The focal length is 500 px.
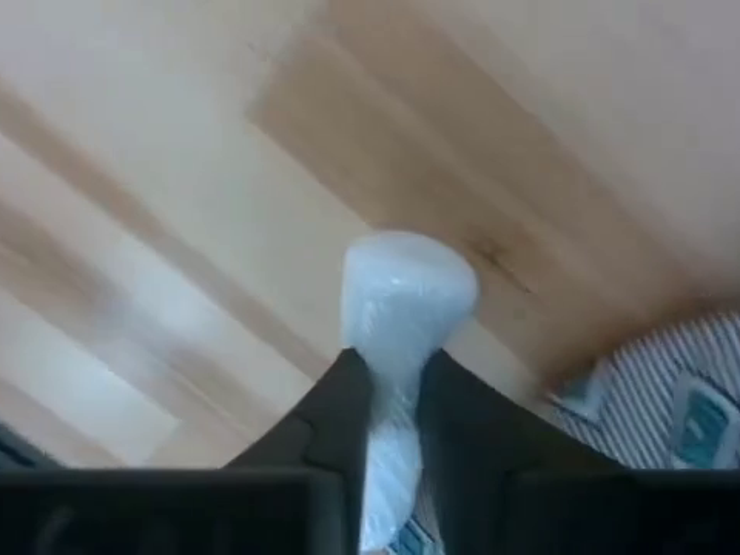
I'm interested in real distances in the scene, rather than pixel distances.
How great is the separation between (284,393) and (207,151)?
0.069 metres

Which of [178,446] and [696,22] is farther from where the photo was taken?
[178,446]

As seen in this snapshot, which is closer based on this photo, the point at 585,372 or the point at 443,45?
the point at 443,45

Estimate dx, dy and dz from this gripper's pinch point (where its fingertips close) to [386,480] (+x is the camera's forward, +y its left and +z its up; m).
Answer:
(0.004, 0.001, -0.027)

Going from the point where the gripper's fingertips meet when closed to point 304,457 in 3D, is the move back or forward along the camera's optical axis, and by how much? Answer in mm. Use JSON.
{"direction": "back", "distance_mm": 49}

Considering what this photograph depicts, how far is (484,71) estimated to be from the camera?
3.82 inches

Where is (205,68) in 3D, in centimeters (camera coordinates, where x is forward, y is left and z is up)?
(10.3, 3.5, 4.4)

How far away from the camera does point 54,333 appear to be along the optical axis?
14.3 cm

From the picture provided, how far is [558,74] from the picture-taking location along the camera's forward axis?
0.314 ft

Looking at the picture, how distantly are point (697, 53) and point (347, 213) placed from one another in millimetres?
71

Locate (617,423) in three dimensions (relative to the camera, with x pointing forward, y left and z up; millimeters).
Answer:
(108, -52, -31)

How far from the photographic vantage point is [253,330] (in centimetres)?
13.2

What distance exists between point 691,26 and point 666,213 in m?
0.034

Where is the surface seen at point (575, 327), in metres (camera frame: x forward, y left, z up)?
(0.119, -0.047, -0.012)

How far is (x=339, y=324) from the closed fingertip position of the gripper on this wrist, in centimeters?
2.3

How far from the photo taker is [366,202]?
112 mm

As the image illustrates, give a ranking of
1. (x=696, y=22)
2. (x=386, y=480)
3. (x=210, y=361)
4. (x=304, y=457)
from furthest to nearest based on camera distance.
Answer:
(x=210, y=361) > (x=386, y=480) > (x=696, y=22) > (x=304, y=457)

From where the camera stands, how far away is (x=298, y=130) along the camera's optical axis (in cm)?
10.7

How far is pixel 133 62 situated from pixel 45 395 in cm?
11.2

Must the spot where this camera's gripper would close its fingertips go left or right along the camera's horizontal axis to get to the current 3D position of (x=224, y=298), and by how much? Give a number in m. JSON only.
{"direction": "left", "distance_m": 0.042}

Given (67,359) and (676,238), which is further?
(67,359)

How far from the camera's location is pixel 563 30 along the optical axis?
9.2 cm

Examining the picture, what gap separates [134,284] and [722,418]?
0.445 ft

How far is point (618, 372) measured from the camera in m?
0.110

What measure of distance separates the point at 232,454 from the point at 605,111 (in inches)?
5.38

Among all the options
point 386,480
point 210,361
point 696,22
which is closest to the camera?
point 696,22

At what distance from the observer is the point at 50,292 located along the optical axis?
0.446 ft
